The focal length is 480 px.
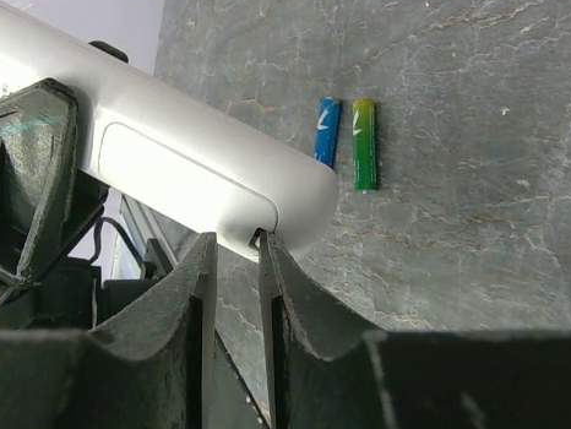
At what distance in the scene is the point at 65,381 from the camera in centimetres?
3.3

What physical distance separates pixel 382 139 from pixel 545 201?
0.08 metres

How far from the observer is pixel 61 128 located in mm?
138

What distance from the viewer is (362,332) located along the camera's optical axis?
7.7cm

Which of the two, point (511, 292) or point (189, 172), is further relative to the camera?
point (511, 292)

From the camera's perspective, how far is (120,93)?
0.458 ft

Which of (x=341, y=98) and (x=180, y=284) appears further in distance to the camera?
(x=341, y=98)

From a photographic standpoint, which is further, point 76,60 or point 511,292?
point 511,292

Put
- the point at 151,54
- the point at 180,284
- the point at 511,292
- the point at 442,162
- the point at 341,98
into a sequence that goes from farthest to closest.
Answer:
the point at 151,54 > the point at 341,98 > the point at 442,162 > the point at 511,292 > the point at 180,284

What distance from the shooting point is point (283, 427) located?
8.2 centimetres

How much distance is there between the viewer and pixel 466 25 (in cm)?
18.3

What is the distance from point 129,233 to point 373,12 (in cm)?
51.5

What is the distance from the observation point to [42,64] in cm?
13.8

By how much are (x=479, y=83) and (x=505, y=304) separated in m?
0.08

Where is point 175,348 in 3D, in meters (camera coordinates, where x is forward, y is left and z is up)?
(0.067, 0.016, -0.019)

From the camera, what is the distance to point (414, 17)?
0.677 feet

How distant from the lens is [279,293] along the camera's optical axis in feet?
0.32

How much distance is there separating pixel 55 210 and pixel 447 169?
147 millimetres

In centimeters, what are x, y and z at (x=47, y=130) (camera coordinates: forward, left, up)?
(14.0, 7.3, 2.6)

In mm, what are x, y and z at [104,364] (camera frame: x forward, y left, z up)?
(41, 16, -13)

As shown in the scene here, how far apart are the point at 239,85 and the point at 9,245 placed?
0.759ft

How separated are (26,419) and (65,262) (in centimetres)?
39.9

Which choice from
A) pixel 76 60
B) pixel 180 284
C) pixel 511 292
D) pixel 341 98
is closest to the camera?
pixel 180 284
